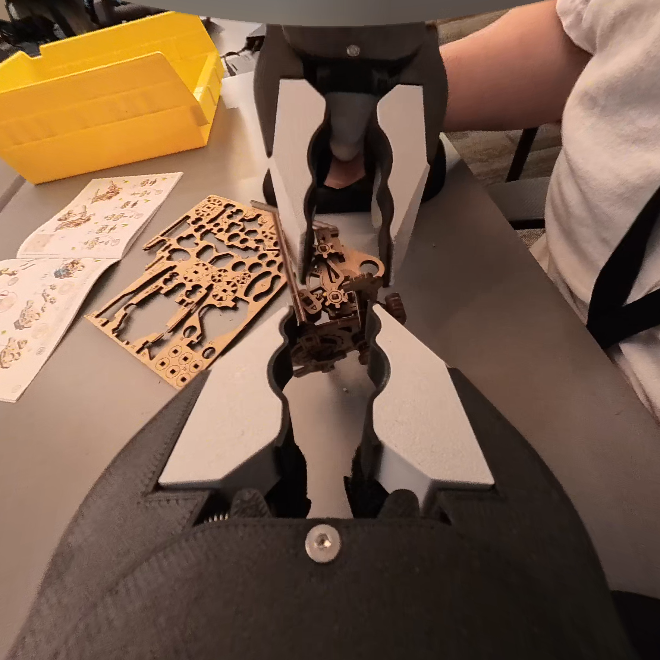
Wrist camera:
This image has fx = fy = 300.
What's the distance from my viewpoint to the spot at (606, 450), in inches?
5.9 in
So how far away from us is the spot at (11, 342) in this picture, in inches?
10.4 in
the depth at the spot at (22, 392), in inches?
9.2 in
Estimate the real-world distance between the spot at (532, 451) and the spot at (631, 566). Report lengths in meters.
0.125 m
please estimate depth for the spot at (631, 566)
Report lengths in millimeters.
126 mm
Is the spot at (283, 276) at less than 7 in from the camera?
No
